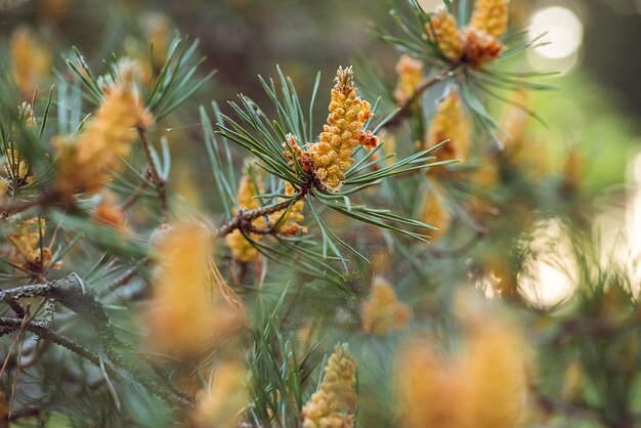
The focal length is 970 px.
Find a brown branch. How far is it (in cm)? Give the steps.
Pixel: (261, 212)
Endpoints: (216, 237), (316, 184)
Apparent size = √((316 − 216)² + (237 − 184)²) = 113 px
True size ≈ 3.5 cm
Depth = focal length × true size ÷ apparent size = 970 × 3.5 ÷ 113 = 30.0 cm
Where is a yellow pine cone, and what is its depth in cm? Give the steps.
Pixel: (102, 138)
Endpoints: (66, 198), (135, 69)
Apparent size = √((135 − 66)² + (198 − 69)²) = 146 px
True size ≈ 3.6 cm
Depth = focal length × true size ÷ apparent size = 970 × 3.6 ÷ 146 = 23.9 cm
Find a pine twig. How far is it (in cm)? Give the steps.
Pixel: (155, 172)
Endpoints: (139, 126), (166, 219)
Apparent size = √((166 − 139)² + (219 − 126)²) = 97 px
True size ≈ 3.3 cm
Depth = focal length × true size ÷ apparent size = 970 × 3.3 ÷ 97 = 33.0 cm
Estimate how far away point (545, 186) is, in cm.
48.8
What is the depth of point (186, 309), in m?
0.215
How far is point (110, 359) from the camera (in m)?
0.277
